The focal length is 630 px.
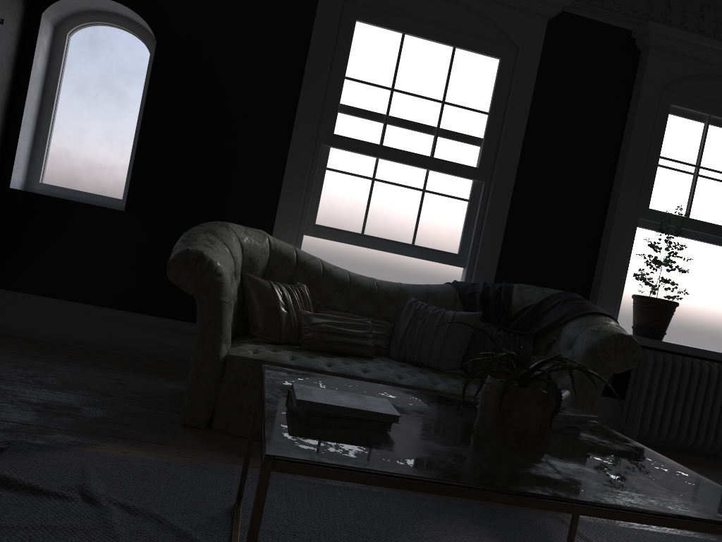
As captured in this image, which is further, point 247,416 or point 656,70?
point 656,70

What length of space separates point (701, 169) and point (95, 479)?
17.4ft

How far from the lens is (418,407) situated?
87.3 inches

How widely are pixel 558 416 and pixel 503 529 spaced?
2.74ft

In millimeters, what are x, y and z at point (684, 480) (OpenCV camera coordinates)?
(993, 606, 1919)

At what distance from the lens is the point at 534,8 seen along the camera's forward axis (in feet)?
16.5

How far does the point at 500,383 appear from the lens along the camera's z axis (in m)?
1.89

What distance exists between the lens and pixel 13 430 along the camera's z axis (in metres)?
2.78

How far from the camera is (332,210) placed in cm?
501

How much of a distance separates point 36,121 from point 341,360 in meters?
3.20

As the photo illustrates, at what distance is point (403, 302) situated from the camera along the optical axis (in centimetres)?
448

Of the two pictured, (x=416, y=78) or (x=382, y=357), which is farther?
(x=416, y=78)

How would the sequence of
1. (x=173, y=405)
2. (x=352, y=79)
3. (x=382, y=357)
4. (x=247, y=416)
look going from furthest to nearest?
(x=352, y=79)
(x=382, y=357)
(x=173, y=405)
(x=247, y=416)

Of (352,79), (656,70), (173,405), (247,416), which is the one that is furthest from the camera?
(656,70)

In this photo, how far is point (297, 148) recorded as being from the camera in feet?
15.8

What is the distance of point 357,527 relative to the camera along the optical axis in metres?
2.46

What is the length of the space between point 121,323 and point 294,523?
2957mm

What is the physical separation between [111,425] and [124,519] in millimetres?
1068

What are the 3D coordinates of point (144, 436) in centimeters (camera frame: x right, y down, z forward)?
(-105, 74, 305)

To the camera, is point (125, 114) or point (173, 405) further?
point (125, 114)

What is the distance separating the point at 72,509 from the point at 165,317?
2.83 metres

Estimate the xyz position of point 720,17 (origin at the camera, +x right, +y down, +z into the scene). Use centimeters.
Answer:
(312, -231, 543)

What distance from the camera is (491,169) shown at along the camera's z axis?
16.8 ft
